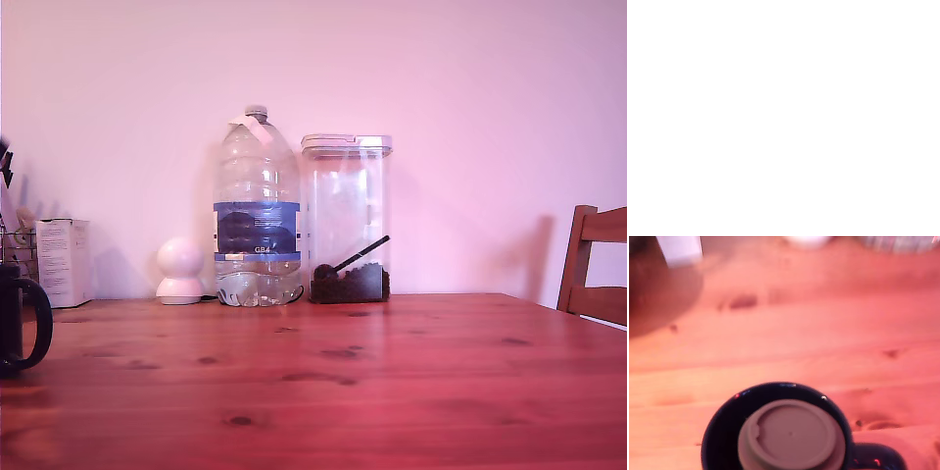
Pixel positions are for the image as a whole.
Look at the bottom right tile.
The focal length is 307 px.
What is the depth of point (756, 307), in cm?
38.8
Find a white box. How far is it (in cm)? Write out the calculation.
Location: (679, 246)
Opposite edges: (661, 251), (702, 251)
Size in the image = 702 - 661 = 41 px
Actual size: about 5.6 cm
Distance = focal length * actual size / size in the image = 307 * 5.6 / 41 = 41.9 cm
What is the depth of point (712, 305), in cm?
39.4
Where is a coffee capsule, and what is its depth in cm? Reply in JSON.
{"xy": [790, 440], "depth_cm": 9.7}
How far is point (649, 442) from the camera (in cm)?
28.4
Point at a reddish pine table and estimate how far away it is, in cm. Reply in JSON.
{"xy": [828, 337], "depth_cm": 35.0}
